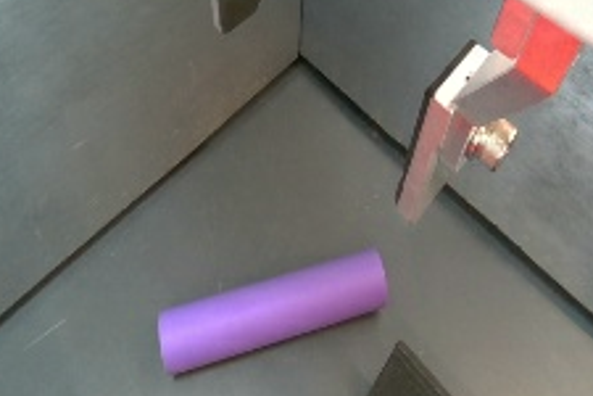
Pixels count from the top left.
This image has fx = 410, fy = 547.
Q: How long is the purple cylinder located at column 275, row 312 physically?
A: It comes to about 14.9 cm.
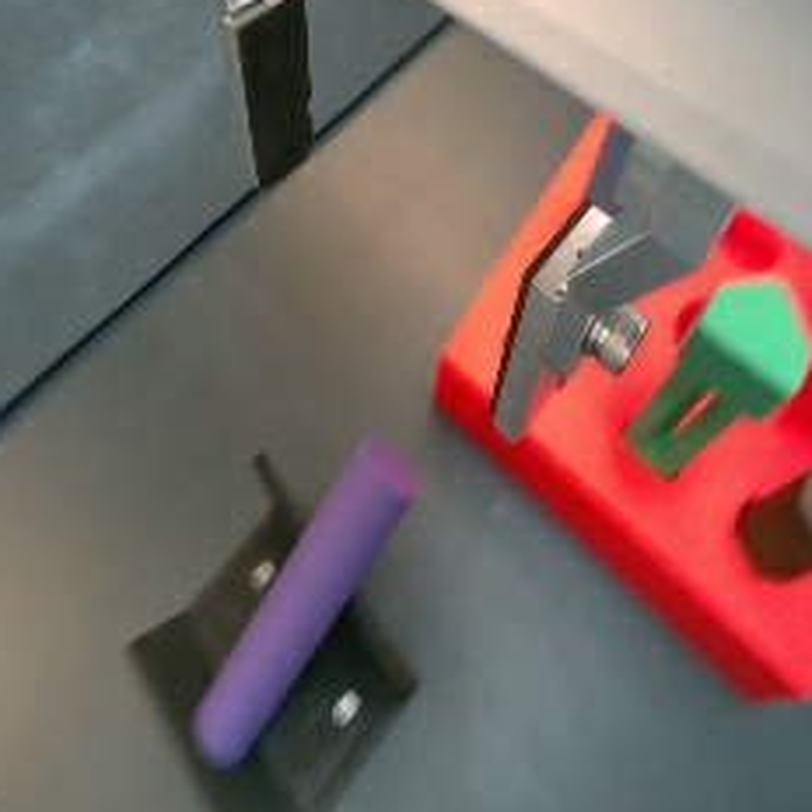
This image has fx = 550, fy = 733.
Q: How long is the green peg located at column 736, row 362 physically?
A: It comes to about 10.1 cm.
